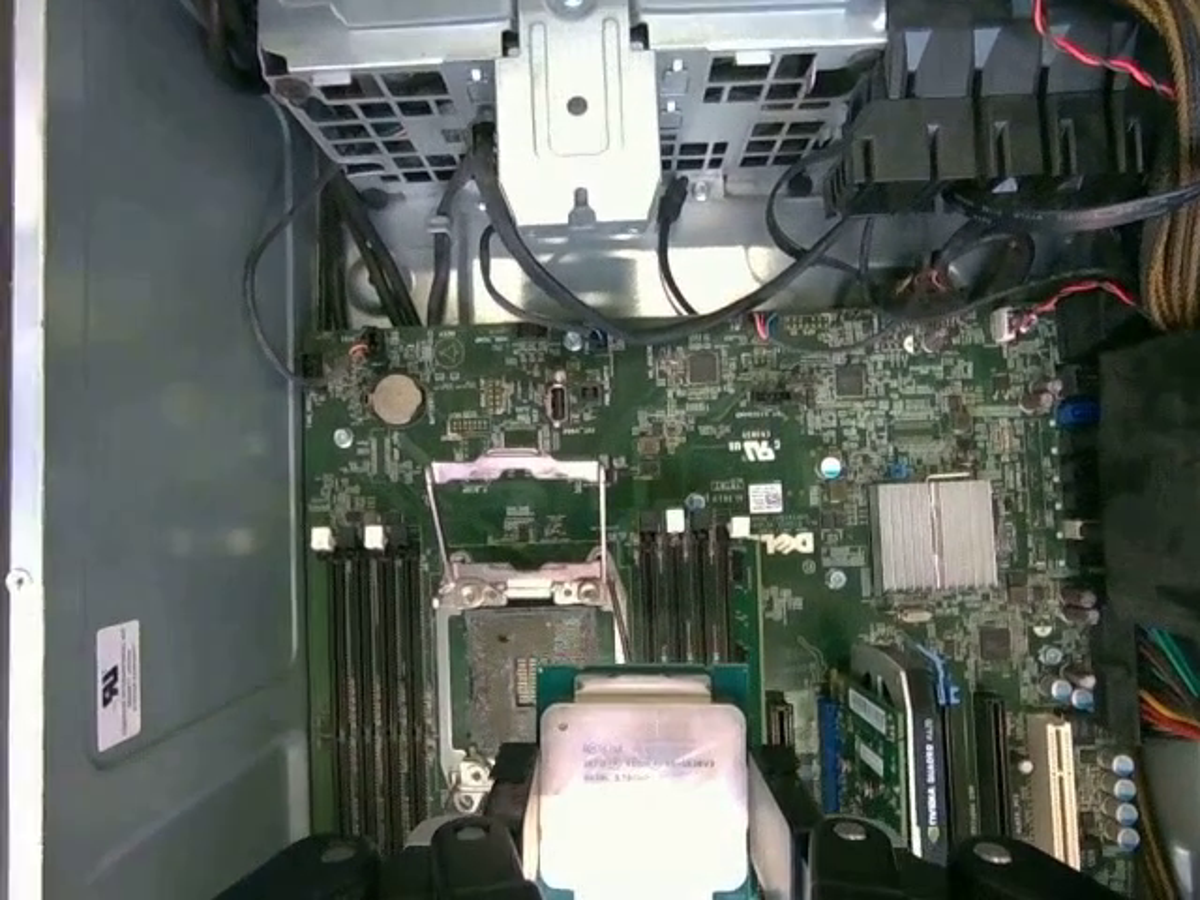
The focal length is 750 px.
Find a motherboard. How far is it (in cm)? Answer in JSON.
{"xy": [818, 505], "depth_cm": 29.6}
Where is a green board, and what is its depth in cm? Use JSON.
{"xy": [726, 422], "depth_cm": 29.8}
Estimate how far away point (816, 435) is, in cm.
29.7
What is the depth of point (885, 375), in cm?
29.8
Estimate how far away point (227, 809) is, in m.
0.241
